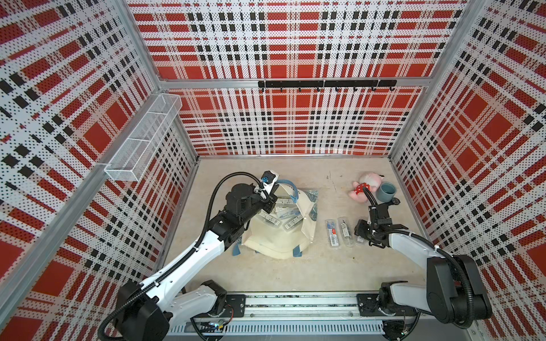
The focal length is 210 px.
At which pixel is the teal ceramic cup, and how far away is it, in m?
(387, 190), 1.033 m
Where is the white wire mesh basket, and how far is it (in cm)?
(162, 114), 79.2 cm
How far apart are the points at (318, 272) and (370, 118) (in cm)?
79.4
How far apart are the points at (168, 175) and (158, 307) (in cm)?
74.7
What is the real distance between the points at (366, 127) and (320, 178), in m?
0.377
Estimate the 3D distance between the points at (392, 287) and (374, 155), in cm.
80.7
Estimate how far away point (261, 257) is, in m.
0.858
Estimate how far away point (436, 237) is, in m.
0.932
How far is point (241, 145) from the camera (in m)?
1.237
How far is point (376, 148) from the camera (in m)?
1.233
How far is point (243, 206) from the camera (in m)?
0.564
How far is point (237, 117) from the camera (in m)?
1.087
